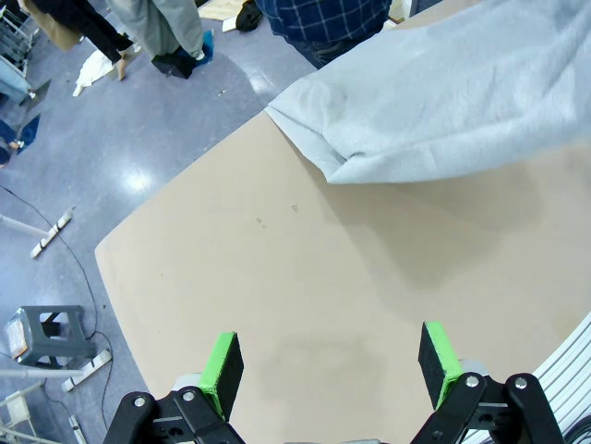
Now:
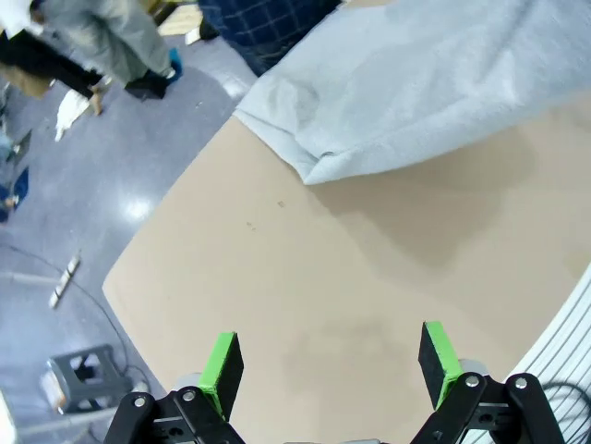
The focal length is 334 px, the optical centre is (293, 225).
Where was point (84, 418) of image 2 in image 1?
[41, 372]
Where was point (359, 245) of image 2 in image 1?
[360, 259]
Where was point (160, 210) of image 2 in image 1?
[169, 188]
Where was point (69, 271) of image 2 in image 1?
[58, 226]
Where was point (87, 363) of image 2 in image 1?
[56, 319]
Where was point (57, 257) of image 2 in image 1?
[50, 210]
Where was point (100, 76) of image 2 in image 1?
[130, 42]
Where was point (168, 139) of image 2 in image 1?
[184, 119]
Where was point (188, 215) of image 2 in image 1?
[199, 196]
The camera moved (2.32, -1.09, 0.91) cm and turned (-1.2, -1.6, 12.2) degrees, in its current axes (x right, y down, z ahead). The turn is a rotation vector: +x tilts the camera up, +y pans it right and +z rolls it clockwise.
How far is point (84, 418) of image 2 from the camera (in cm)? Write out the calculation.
Match in image 1: (41, 372)
Lens distortion: too large to triangulate
Estimated depth ≈ 122.8 cm
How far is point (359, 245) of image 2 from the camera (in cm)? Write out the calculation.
Match in image 1: (360, 259)
Lens distortion: small
Without the rotation = (360, 259) rotated by (1.2, 1.6, -12.2) degrees = (375, 236)
Parallax in x = 375 - 359 = 16 px
Pixels from centre = 375 - 293 = 82 px
Depth = (focal length × move right - pixels from centre × move ahead) / parallax = (334 × 2.32 - 82 × 0.91) / 16 = (774.88 - 74.62) / 16 = 700.26 / 16 = 43.8 cm
